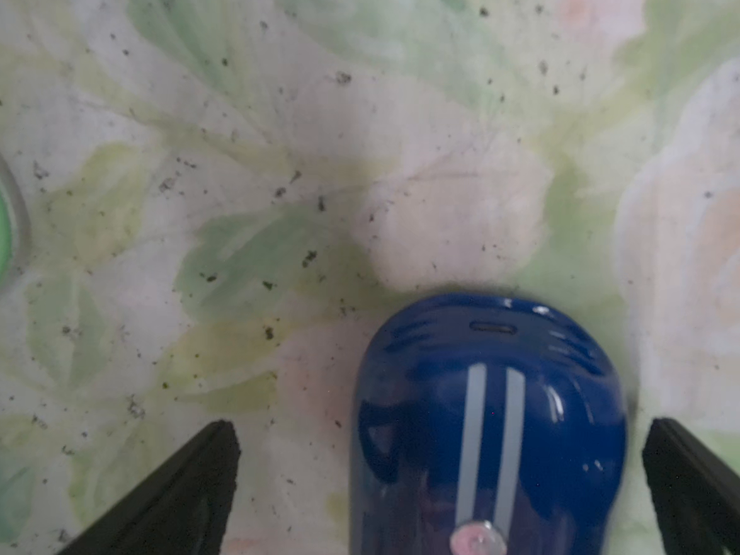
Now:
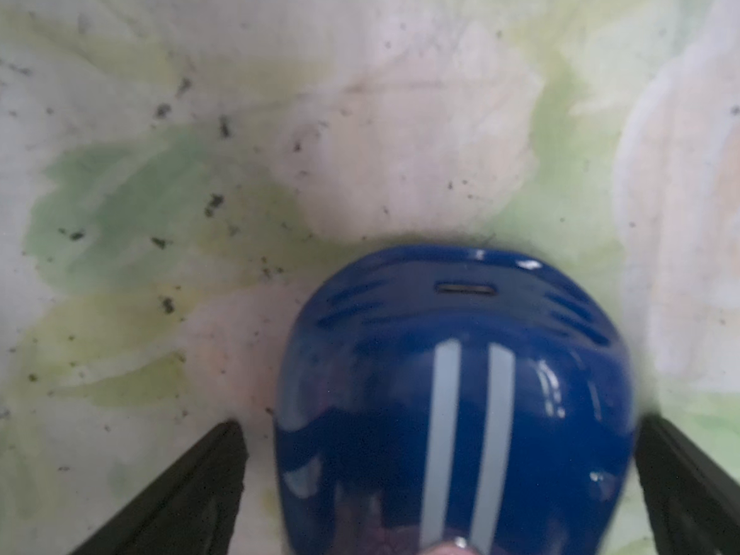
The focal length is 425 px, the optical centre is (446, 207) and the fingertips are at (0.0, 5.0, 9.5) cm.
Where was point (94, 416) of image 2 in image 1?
[205, 419]
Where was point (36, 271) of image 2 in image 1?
[180, 303]
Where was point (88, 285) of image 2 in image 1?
[214, 315]
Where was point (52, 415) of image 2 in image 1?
[174, 417]
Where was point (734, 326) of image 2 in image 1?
[728, 371]
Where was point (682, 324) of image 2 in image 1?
[680, 367]
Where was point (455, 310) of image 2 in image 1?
[483, 342]
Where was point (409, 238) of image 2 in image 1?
[451, 287]
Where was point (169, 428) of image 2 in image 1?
[259, 433]
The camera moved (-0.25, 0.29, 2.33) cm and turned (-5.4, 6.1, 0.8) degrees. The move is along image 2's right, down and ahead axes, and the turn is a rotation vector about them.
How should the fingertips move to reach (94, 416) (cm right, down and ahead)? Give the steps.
Same point in image 1: (205, 419)
Lens distortion: small
With the camera's turn undone = (205, 419) rotated by (5.4, -6.1, -0.8) degrees = (156, 387)
Shift in x = 156 - 94 = 62 px
Pixels from centre = 156 - 446 = -290 px
Depth = (focal length * move right - pixels from centre * move ahead) / shift = (425 * (-0.25) - (-290) * 2.33) / 62 = (-106.25 - (-675.7)) / 62 = 569.45 / 62 = 9.2 cm
Right of the camera ≈ -7.6 cm
Down from the camera ≈ 4.2 cm
Offset = (right, down, depth) - fingertips = (-7.6, 4.2, 9.2) - (0.0, 5.0, 9.5) = (-7.6, -0.8, -0.3) cm
Would the fingertips close on that exact spot? no
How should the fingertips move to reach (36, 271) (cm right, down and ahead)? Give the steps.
Same point in image 1: (180, 303)
Lens distortion: small
With the camera's turn undone = (180, 303) rotated by (5.4, -6.1, -0.8) degrees = (119, 272)
Shift in x = 119 - 36 = 83 px
Pixels from centre = 119 - 446 = -327 px
Depth = (focal length * move right - pixels from centre * move ahead) / shift = (425 * (-0.25) - (-327) * 2.33) / 83 = (-106.25 - (-761.91)) / 83 = 655.66 / 83 = 7.9 cm
Right of the camera = (x - centre x) * depth / focal length = (36 - 446) * 7.9 / 425 = -7.6 cm
Down from the camera = (y - centre y) * depth / focal length = (271 - 207) * 7.9 / 425 = 1.2 cm
Offset = (right, down, depth) - fingertips = (-7.6, 1.2, 7.9) - (0.0, 5.0, 9.5) = (-7.6, -3.8, -1.6) cm
Would the fingertips close on that exact spot? no
